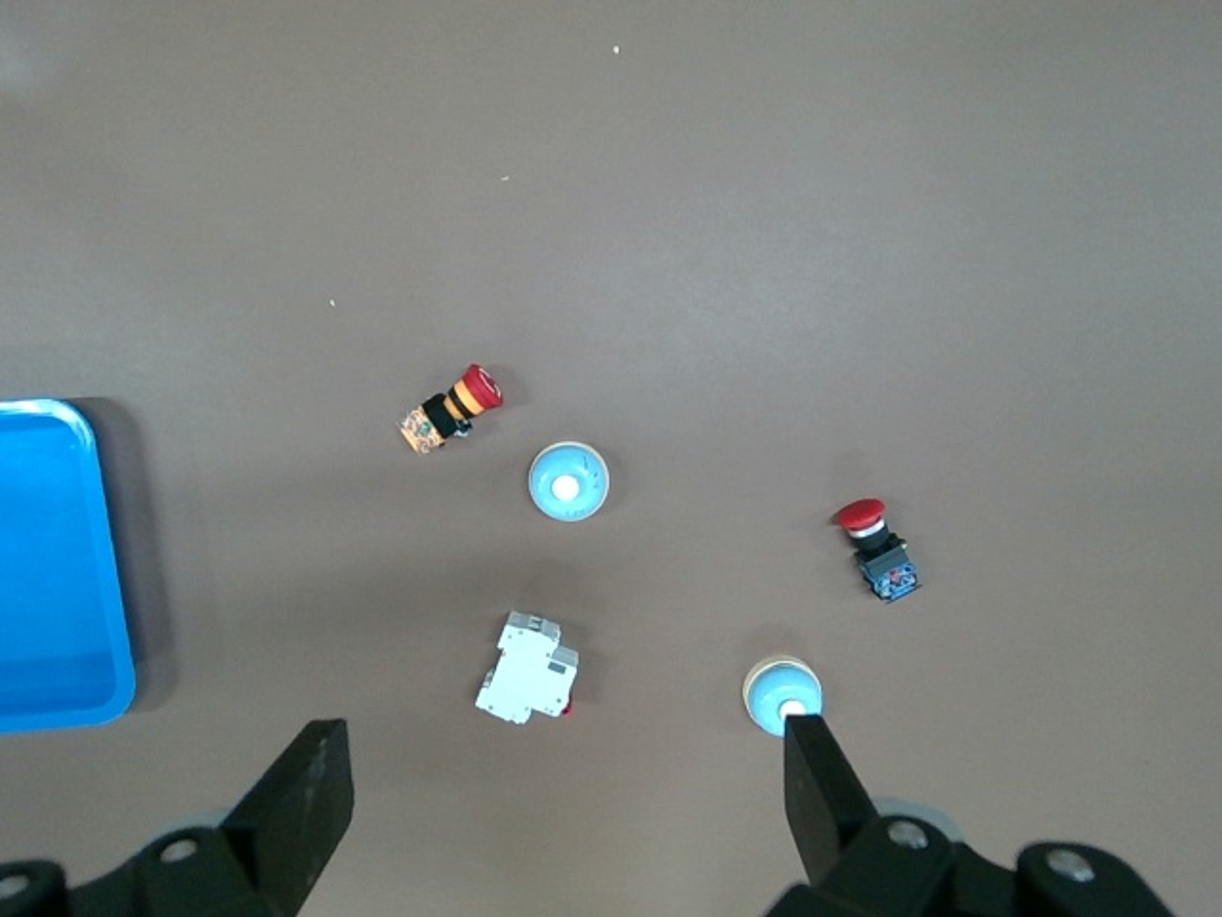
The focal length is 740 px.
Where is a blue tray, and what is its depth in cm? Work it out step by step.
Pixel: (65, 648)
Endpoints: (67, 405), (67, 725)
Span in the image = 725 - 405 = 320 px
Physical span ≈ 25.8 cm
Distance = focal length × physical span / span in the image = 740 × 25.8 / 320 = 59.7 cm
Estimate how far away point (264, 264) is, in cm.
57.6
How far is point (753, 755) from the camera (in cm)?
63.1
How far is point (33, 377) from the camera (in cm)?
58.5
